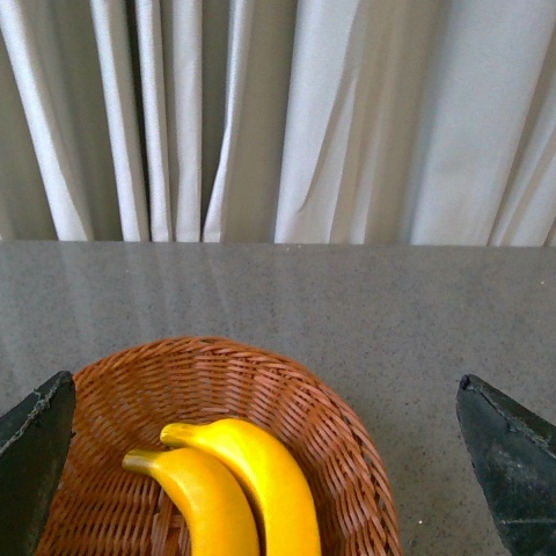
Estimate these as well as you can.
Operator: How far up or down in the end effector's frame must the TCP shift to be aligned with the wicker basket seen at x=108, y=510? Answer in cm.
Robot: 21.4 cm down
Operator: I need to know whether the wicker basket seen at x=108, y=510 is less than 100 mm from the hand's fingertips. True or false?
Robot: false
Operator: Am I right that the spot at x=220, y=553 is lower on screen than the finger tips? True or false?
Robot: true
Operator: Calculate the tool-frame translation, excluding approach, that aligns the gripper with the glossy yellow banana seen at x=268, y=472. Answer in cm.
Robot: 1.6 cm right, then 17.2 cm down
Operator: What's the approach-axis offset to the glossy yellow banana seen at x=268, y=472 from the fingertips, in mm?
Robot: 111 mm
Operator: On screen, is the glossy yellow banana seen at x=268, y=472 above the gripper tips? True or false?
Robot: false
